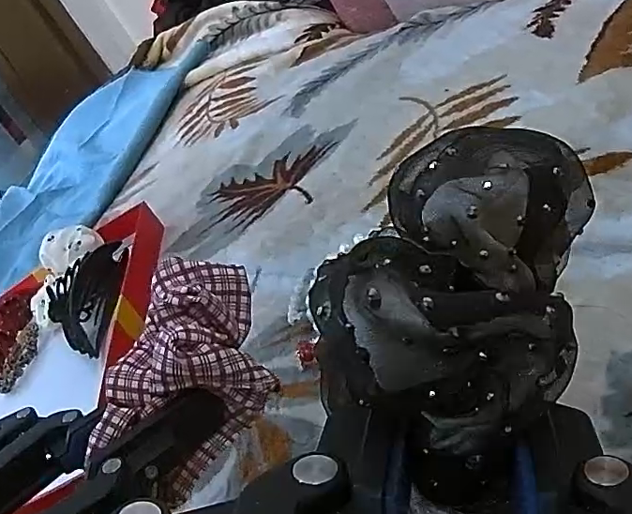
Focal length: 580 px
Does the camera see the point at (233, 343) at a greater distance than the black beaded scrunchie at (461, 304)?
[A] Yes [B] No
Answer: [A] Yes
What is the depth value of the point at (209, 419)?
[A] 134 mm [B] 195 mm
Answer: [B] 195 mm
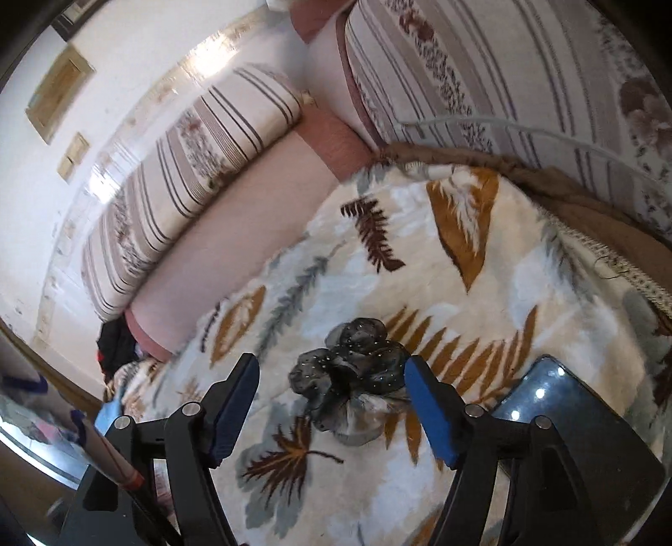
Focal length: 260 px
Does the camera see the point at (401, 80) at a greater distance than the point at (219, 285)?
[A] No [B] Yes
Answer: [A] No
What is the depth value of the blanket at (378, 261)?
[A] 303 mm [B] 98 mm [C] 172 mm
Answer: [A] 303 mm
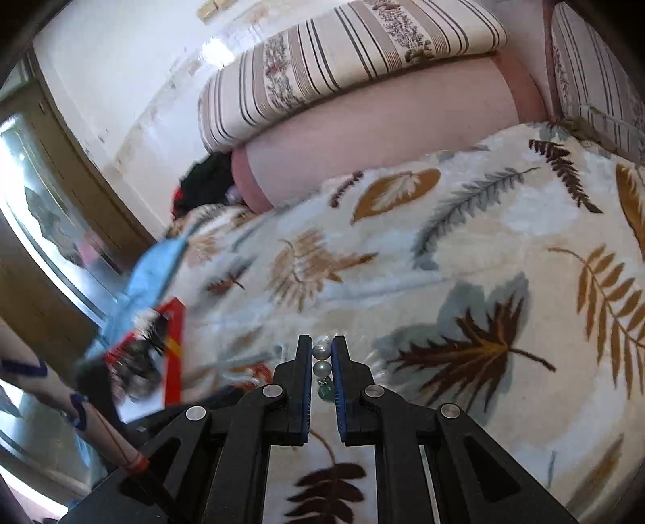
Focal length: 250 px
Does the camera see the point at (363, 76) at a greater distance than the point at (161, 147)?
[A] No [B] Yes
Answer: [A] No
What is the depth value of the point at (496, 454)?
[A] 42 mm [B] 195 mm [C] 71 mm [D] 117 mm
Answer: [A] 42 mm
